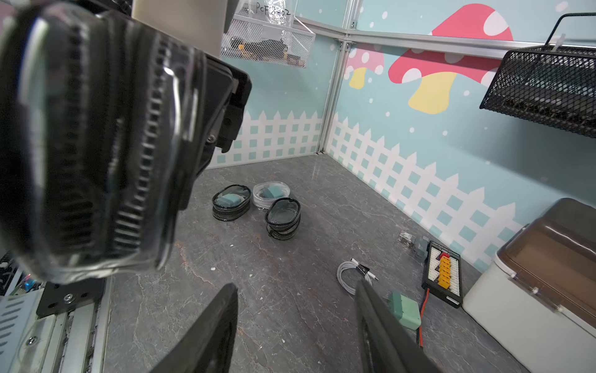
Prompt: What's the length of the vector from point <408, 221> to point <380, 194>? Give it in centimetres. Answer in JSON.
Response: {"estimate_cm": 15.9}

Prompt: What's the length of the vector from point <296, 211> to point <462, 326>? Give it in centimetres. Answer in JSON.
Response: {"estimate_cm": 37.8}

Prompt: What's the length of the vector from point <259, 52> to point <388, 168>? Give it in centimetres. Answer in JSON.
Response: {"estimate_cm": 52.2}

